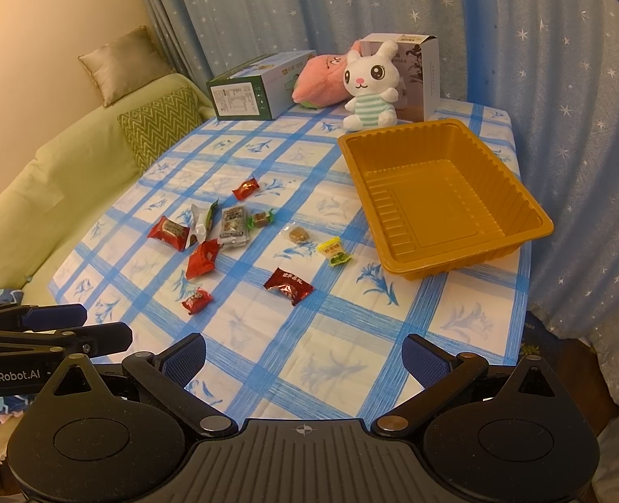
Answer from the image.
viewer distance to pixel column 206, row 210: 19.2 inches
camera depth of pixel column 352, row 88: 21.2 inches
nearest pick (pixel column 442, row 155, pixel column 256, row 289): pixel column 256, row 289
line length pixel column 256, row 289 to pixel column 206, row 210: 7.5 inches
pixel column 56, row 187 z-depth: 42.0 inches
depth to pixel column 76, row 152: 43.1 inches
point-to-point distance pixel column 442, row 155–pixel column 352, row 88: 8.8 inches
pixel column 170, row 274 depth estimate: 16.8 inches
